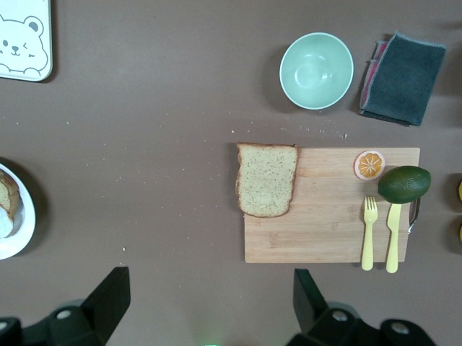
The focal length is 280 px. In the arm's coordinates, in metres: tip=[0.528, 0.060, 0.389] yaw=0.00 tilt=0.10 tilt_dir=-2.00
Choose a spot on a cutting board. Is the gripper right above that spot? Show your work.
Cutting board: pixel (321, 230)
Going straight down, the gripper lands at: (233, 164)
Gap right in the image ~ 0.177 m
Gap up in the image ~ -0.134 m
Image right, in the arm's axes = (cos(yaw), sin(yaw)) = (cos(0.00), sin(0.00)) = (1.000, 0.000)
Image up, in the arm's axes = (-sin(yaw), cos(yaw)) = (0.000, 1.000)
Move = gap right * image right + gap up * image up = 0.177 * (1.000, 0.000) + (-0.134) * (0.000, 1.000) = (0.177, -0.134) m
Target = tip + move = (0.528, 0.060) + (0.177, -0.134) = (0.705, -0.074) m
Distance to move = sqrt(0.177**2 + (-0.134)**2) = 0.222 m
Lined up (within 0.02 m)? 0.222 >= 0.02, so no
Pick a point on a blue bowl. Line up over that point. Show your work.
Blue bowl: pixel (316, 68)
Going straight down, the gripper lands at: (233, 164)
Gap right in the image ~ 0.149 m
Gap up in the image ~ 0.173 m
Image right, in the arm's axes = (cos(yaw), sin(yaw)) = (cos(0.00), sin(0.00)) = (1.000, 0.000)
Image up, in the arm's axes = (-sin(yaw), cos(yaw)) = (0.000, 1.000)
Move = gap right * image right + gap up * image up = 0.149 * (1.000, 0.000) + 0.173 * (0.000, 1.000) = (0.149, 0.173) m
Target = tip + move = (0.528, 0.060) + (0.149, 0.173) = (0.677, 0.233) m
Distance to move = sqrt(0.149**2 + 0.173**2) = 0.228 m
Lined up already (within 0.02 m)? 0.228 >= 0.02, so no
